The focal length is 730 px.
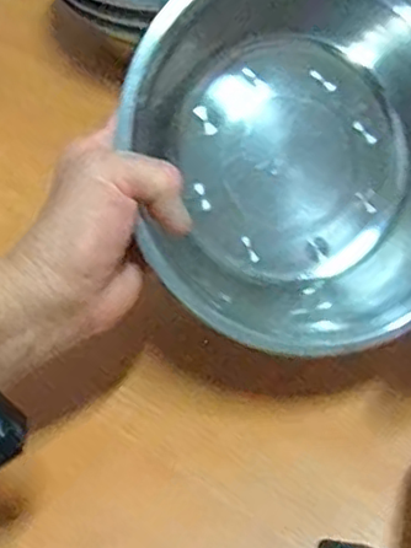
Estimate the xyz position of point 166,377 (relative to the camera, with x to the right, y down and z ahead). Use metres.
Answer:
(-0.024, 0.065, 0.453)

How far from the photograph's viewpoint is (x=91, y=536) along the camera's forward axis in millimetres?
401

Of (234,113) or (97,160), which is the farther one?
(234,113)

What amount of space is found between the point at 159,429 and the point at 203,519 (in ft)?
0.196

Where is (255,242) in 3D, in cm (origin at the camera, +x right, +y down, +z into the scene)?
(3.0, -1.9, 44.2)

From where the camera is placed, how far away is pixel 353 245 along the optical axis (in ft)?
1.463

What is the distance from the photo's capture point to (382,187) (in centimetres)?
45.1

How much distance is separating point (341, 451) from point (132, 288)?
0.536 ft

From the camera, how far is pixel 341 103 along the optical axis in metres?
0.447

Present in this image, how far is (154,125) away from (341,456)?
0.223 meters

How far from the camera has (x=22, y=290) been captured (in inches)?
12.96

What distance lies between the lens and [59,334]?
1.129 ft

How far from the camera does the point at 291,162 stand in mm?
446

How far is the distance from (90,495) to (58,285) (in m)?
0.148

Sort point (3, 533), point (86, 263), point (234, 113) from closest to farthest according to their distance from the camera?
point (86, 263) → point (3, 533) → point (234, 113)

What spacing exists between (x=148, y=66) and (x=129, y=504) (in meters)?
0.242

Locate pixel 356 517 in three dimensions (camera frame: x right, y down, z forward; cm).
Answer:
(8.4, 13.6, 40.0)

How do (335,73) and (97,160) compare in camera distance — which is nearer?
(97,160)

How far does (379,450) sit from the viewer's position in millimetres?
424

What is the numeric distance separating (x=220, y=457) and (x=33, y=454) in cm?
11.0

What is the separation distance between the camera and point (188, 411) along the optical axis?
44.5 centimetres

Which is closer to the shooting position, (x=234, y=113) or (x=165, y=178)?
(x=165, y=178)

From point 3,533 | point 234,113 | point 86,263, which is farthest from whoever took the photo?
point 234,113
